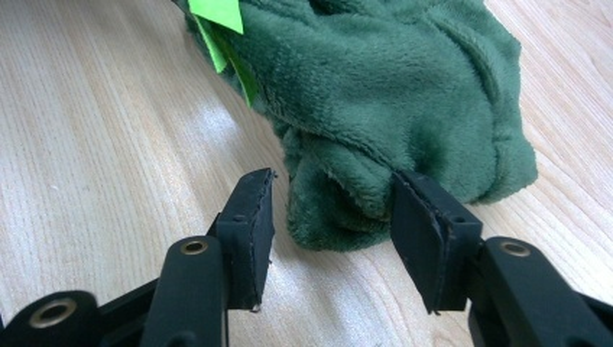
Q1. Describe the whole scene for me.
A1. A dark green, plush-looking cloth lies bunched up on a pale wood-grain surface, with bright green strips near the top left. Two black gripper fingers come in from the bottom of the view, one on each side of the cloth's lower end.

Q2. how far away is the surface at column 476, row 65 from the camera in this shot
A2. 0.115m

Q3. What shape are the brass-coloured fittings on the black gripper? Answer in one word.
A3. Round

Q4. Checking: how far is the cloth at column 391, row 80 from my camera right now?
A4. 0.104m

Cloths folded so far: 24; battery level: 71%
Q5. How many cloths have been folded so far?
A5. 24 cloths

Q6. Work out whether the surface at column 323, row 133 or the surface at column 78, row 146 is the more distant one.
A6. the surface at column 78, row 146

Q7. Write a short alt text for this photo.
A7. A black robot gripper reaches toward a crumpled dark green fuzzy cloth on a light wood-grain surface.

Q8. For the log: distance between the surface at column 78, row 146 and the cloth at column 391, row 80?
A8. 0.130m

